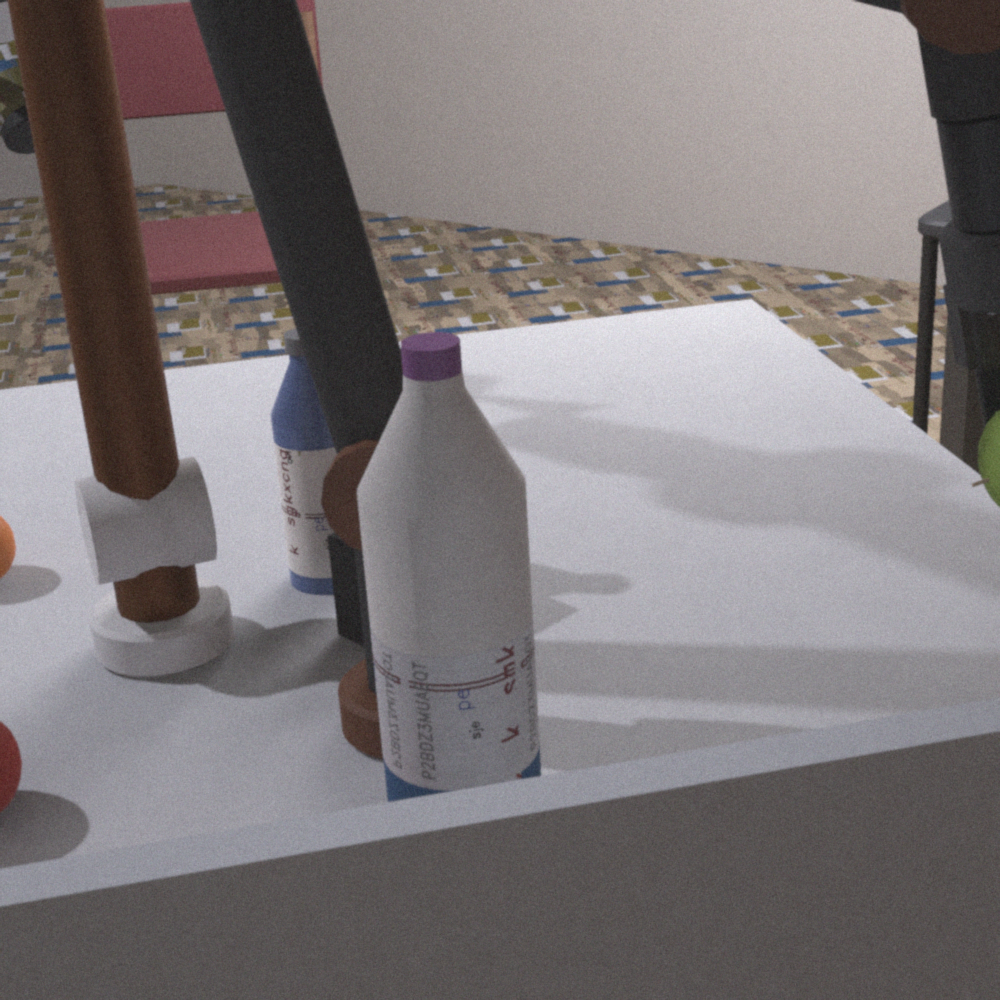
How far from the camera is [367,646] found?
1014 mm

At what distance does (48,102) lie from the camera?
1009mm

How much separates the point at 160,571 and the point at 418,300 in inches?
116.91

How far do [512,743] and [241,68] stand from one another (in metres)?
0.392

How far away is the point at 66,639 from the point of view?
1.189m

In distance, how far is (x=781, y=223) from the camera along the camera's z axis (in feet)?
13.465

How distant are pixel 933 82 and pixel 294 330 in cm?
52.7

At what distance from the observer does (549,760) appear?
1.006m

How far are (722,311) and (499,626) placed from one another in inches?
42.49

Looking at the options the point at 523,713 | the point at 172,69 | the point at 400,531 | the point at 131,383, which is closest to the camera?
the point at 400,531

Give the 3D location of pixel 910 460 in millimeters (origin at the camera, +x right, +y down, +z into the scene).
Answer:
(364, -35, 1410)

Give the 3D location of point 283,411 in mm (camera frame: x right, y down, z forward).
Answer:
(-161, -66, 1182)

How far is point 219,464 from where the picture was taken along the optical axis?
1.490 metres

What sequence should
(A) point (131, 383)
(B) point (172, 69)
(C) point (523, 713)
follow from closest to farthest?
(C) point (523, 713)
(A) point (131, 383)
(B) point (172, 69)

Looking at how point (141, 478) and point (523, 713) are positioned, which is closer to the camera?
point (523, 713)

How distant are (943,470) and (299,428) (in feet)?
1.884

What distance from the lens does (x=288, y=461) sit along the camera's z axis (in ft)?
3.914

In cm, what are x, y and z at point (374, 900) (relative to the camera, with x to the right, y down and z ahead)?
(-4.1, 13.1, 52.2)

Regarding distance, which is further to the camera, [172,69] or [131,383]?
[172,69]

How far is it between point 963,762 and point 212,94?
2608 mm

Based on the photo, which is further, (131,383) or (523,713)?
(131,383)

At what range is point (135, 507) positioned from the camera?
109.3cm

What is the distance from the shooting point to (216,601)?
115.6 cm
